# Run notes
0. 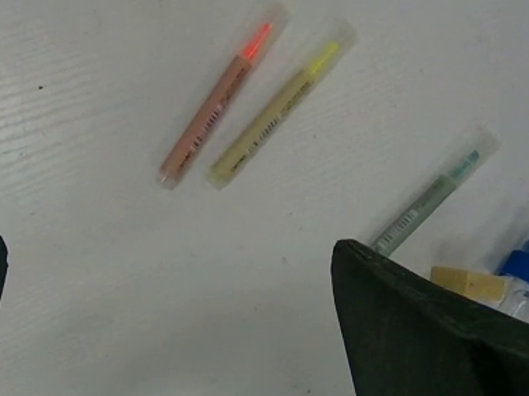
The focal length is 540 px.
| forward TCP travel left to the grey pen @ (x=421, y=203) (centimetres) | 10.5 |
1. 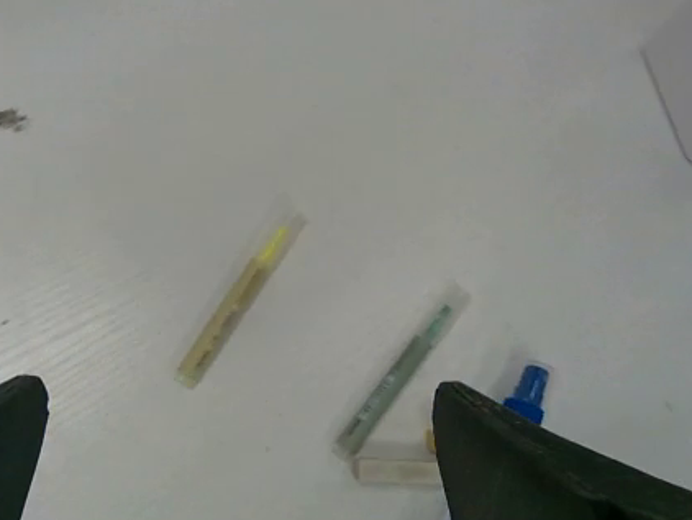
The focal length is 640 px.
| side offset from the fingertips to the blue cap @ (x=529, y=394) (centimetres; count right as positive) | 14.9 |
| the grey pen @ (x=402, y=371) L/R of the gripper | right |
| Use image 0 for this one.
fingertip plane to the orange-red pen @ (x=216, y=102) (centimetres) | 13.6 |
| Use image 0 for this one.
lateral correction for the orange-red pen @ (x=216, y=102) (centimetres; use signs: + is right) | 2.1 |
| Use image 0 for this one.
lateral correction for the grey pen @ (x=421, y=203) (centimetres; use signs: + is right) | 13.9 |
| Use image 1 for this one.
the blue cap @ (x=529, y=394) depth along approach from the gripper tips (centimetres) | 10.4 |
